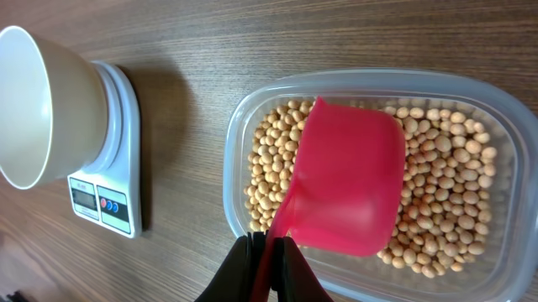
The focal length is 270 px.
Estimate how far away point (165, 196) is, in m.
0.328
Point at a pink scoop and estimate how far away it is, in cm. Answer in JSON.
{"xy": [351, 171], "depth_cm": 12.8}
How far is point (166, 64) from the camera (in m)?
0.312
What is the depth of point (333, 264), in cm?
16.5
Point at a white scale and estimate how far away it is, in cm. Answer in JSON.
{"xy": [105, 183], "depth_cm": 34.8}
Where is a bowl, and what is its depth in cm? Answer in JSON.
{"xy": [53, 101], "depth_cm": 24.0}
